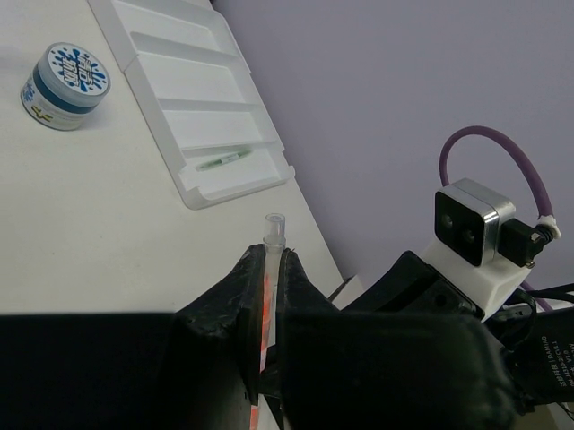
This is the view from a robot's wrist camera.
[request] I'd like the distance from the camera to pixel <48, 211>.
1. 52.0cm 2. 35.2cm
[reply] 2. 35.2cm
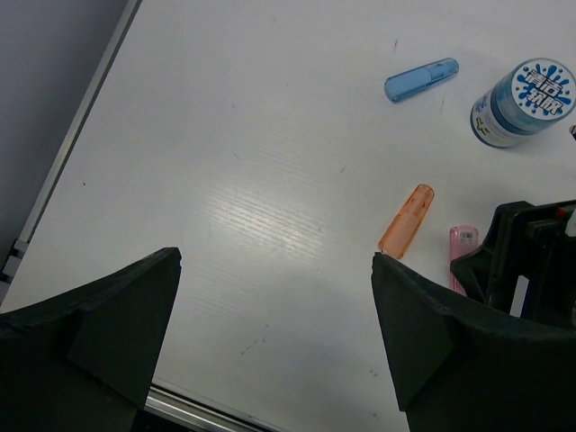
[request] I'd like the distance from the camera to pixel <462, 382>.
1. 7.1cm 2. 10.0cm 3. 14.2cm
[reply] 1. 7.1cm
